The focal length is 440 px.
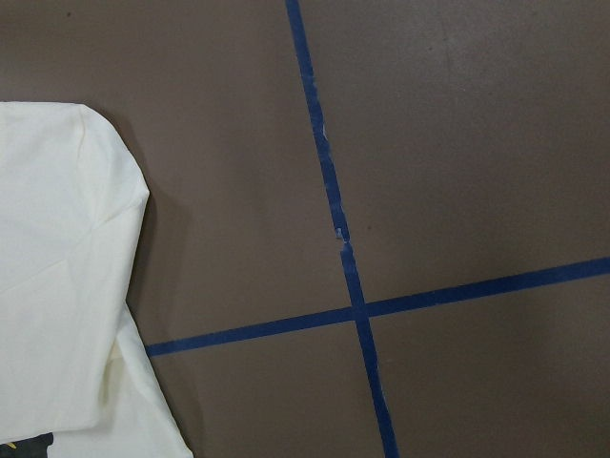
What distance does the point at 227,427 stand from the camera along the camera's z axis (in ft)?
1.148

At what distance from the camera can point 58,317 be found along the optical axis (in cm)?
40.8

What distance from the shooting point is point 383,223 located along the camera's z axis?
12.32 inches

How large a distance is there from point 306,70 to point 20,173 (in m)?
0.302

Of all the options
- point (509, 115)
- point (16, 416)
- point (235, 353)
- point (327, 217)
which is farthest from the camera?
point (16, 416)

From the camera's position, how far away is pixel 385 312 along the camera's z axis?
0.311 m

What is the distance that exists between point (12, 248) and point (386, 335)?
368 mm

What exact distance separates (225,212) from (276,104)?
94mm

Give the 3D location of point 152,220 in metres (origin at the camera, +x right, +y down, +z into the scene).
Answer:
(-0.132, -0.006, 0.378)

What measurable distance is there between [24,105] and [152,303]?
0.240 m

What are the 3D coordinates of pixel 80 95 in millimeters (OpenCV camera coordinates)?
(-209, -122, 407)

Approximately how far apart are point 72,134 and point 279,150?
20.7 cm

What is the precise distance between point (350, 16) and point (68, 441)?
430mm

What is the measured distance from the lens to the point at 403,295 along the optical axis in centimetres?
30.7

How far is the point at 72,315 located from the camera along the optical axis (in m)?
0.401

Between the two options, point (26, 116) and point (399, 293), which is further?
point (26, 116)

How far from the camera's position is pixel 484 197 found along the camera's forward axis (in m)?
0.292

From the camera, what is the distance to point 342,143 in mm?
324

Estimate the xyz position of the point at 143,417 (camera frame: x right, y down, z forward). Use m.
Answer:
(-0.136, 0.159, 0.368)

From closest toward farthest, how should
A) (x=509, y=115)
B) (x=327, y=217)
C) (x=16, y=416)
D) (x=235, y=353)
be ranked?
(x=509, y=115) < (x=327, y=217) < (x=235, y=353) < (x=16, y=416)

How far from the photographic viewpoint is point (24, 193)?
1.398 feet

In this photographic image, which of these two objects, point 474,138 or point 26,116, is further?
point 26,116

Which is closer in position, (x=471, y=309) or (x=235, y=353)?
(x=471, y=309)
